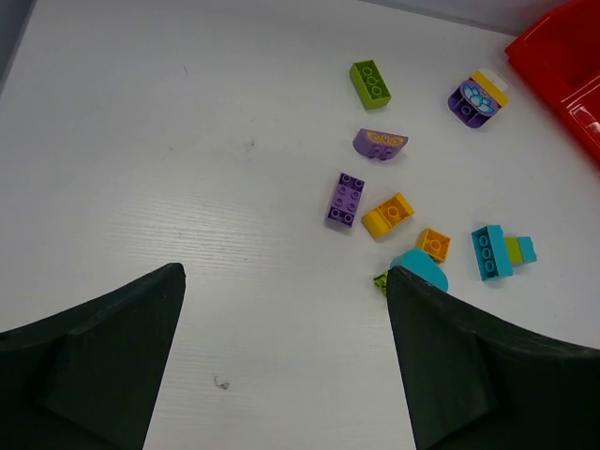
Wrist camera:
Which way does the purple lego located at [349, 187] slide in the picture if it's pulled toward the cyan lego located at [488, 238], right or left?
right
Which direction, right or left as seen in the image, should the lime green lego located at [366, 75] be nudged to get it closer to the cyan lego located at [488, 238]?
right
Would pushing the purple lego located at [349, 187] toward the gripper mean moving it rightward in the camera's view?
no
If this image loads line by line from the bottom up, which of the purple lego located at [349, 187] or the lime green lego located at [366, 75] appears on screen first?
the purple lego
